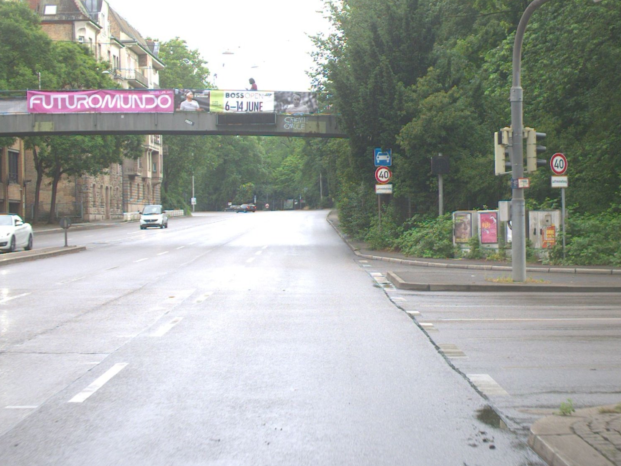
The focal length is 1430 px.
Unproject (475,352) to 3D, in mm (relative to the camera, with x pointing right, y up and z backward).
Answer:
(1802, -1293, -15599)

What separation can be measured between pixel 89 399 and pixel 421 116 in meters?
37.2

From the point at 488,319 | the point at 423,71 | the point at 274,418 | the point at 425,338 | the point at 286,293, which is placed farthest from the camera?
the point at 423,71

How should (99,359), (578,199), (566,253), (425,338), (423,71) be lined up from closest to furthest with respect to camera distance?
(99,359) < (425,338) < (566,253) < (578,199) < (423,71)

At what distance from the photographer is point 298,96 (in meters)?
60.3

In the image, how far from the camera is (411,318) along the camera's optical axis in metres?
20.2

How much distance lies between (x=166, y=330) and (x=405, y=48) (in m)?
32.8

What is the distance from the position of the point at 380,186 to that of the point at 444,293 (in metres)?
29.7

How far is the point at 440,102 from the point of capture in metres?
46.3

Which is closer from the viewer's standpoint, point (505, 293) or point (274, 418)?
point (274, 418)

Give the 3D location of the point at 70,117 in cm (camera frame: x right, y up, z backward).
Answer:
(-995, 474, -5968)

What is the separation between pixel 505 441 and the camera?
9567 millimetres

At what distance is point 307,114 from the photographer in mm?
60438

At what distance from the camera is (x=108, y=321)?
770 inches

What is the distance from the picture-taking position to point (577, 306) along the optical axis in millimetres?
23833

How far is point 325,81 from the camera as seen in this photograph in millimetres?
58080

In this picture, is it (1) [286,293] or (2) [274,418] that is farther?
(1) [286,293]

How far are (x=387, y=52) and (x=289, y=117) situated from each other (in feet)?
38.9

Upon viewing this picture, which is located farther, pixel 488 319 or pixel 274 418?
pixel 488 319

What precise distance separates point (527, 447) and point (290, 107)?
51.4 meters

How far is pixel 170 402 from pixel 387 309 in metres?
10.9

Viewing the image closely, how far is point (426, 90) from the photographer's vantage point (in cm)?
4941

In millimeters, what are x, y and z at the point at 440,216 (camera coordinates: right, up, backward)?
(4241, 532, -46756)
